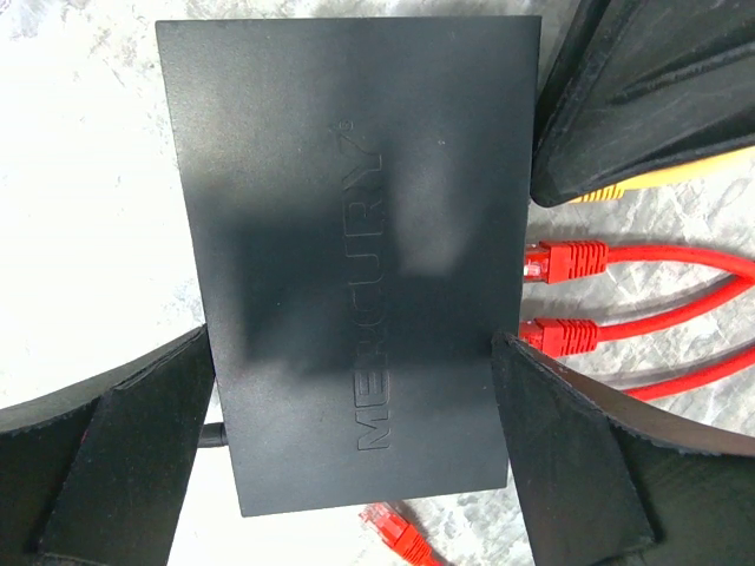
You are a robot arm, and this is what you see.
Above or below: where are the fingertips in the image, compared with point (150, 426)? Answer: Above.
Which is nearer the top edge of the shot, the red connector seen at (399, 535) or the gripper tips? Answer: The gripper tips.
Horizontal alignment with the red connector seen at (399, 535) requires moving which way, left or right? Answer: Right.
